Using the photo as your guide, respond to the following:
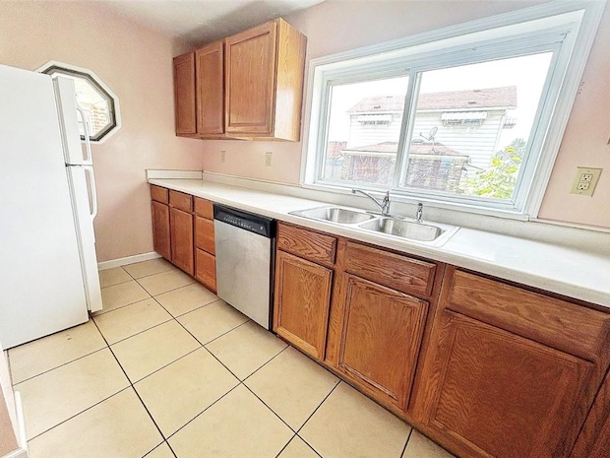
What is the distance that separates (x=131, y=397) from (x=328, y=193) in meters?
1.65

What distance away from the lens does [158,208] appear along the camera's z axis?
8.40 ft

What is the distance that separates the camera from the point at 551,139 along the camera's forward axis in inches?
46.3

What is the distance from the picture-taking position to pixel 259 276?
1630mm

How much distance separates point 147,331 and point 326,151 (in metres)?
1.84

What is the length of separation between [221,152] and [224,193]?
3.04 feet

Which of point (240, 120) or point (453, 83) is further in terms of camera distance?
point (240, 120)

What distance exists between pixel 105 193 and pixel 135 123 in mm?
725

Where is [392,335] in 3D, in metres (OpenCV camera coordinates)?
(0.39, 0.48, 1.13)

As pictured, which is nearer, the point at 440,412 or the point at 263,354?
the point at 440,412

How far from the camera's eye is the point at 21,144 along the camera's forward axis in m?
1.29

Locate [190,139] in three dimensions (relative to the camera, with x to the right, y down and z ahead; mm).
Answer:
(-1302, -1014, 2840)

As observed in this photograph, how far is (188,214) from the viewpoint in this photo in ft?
7.10

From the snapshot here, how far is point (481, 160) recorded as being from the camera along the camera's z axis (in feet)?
4.74

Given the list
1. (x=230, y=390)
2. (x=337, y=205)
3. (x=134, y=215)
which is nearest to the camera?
(x=230, y=390)

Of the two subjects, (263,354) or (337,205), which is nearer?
(263,354)

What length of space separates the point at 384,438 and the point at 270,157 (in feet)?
6.83

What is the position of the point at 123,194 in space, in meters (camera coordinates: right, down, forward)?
(-1.79, -0.34, 2.46)

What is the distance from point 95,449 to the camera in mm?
991

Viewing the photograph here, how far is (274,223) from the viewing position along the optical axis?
150 cm

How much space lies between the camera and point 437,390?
1.04 metres

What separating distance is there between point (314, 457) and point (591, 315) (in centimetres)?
109

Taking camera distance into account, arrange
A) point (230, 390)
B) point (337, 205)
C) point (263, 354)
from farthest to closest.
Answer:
1. point (337, 205)
2. point (263, 354)
3. point (230, 390)
